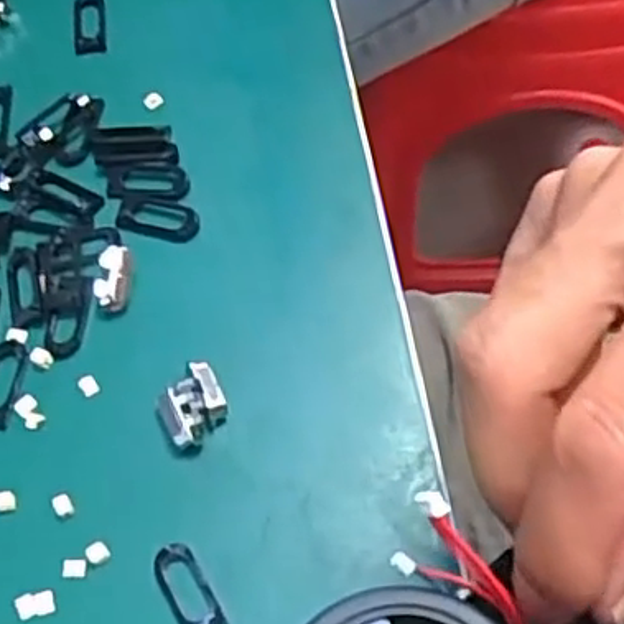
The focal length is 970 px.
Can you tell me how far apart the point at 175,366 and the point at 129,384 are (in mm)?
15

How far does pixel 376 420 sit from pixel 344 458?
0.015 meters

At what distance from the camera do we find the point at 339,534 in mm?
280

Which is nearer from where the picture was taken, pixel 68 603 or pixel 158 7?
pixel 68 603

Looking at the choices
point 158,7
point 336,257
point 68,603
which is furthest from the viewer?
point 158,7

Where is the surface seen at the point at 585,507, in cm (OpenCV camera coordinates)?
(4.9, 3.5, 17.3)

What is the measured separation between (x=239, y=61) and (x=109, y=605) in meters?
0.198

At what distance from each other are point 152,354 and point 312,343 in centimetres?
5.1

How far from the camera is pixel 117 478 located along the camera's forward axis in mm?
291

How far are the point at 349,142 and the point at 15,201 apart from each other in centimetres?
11.6

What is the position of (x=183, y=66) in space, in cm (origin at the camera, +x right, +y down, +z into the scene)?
(-4.7, -9.1, 36.3)

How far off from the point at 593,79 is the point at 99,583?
603 millimetres

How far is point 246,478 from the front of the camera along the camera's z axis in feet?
0.950

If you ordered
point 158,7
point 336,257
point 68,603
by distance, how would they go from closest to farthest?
point 68,603 → point 336,257 → point 158,7

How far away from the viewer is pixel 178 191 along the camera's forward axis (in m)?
0.334

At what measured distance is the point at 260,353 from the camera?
311 mm

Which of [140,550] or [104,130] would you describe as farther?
[104,130]

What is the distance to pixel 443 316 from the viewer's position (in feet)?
1.727

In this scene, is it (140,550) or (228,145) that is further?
(228,145)

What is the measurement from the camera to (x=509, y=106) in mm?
762

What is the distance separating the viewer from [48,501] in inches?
11.35

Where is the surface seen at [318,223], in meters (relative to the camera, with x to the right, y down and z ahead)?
(0.002, -0.030, 0.330)

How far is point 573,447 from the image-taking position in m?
0.173
